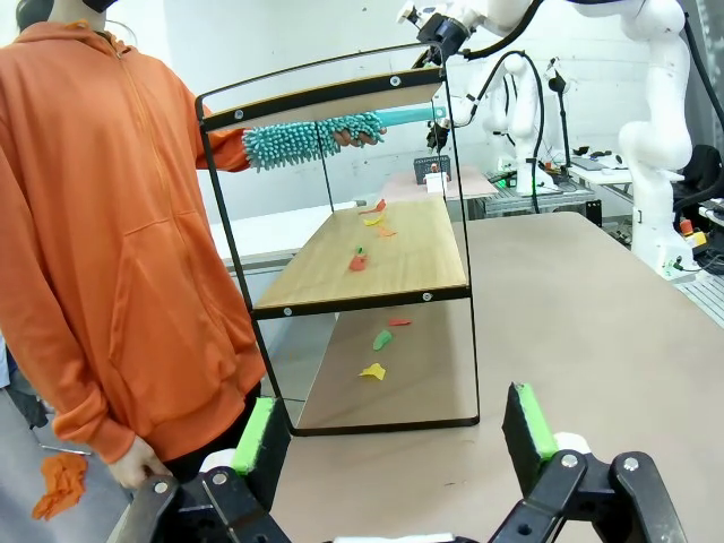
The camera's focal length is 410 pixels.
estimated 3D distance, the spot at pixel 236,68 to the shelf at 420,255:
260 cm
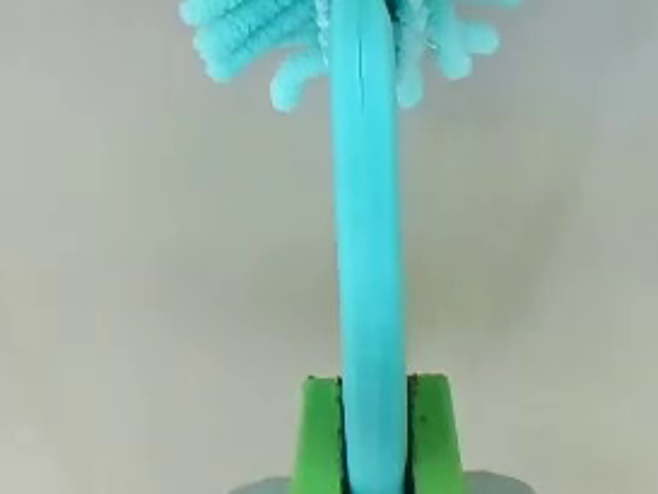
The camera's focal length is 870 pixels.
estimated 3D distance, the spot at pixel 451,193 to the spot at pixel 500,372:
7 cm
